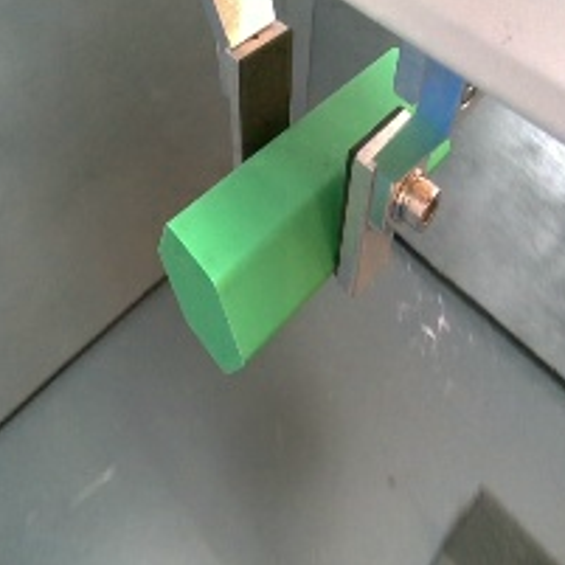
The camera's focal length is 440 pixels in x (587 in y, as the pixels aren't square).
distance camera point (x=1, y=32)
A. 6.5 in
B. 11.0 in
B
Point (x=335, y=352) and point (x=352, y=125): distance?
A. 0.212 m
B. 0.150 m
A
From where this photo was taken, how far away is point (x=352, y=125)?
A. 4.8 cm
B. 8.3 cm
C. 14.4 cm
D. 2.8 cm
C
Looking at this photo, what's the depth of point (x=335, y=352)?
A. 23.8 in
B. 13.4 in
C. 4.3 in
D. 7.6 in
B
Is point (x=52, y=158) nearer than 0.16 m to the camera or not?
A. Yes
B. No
B
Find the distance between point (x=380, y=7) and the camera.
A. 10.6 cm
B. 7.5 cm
B
